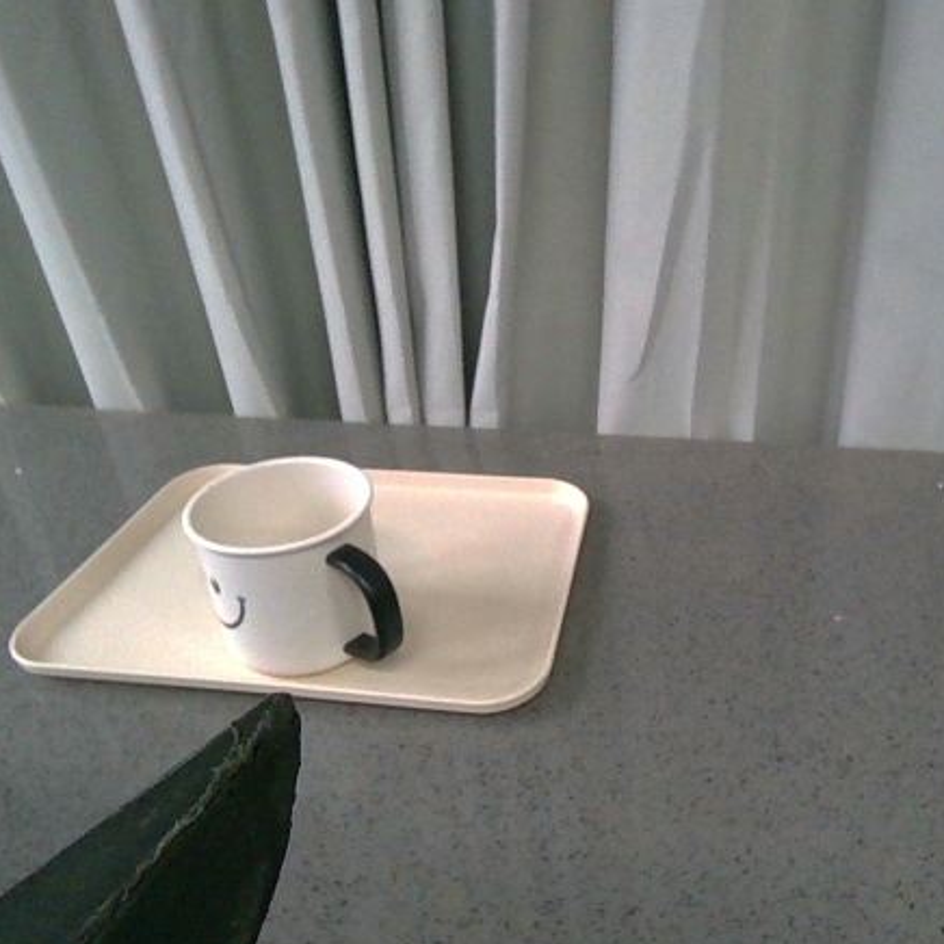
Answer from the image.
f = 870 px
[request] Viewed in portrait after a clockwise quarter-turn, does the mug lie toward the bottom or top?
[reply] Top.
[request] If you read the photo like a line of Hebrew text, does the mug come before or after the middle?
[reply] After.
